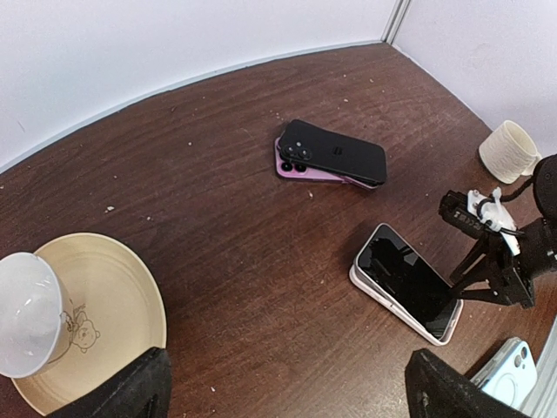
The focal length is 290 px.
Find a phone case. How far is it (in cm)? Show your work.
Location: (314, 147)
Edges: (280, 136), (385, 170)
Apparent size = √((385 - 280)² + (170 - 136)²) = 110 px
Physical size ≈ 15.0 cm
Distance = focal length · physical size / apparent size = 290 · 15.0 / 110 = 39.5 cm
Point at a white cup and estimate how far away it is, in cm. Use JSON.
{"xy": [509, 154], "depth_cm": 41.5}
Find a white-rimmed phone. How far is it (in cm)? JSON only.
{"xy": [389, 270], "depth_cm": 30.9}
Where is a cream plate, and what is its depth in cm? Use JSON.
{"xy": [118, 308], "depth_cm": 25.5}
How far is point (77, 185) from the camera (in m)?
0.319
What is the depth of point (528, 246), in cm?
22.3
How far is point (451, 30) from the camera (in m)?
0.552
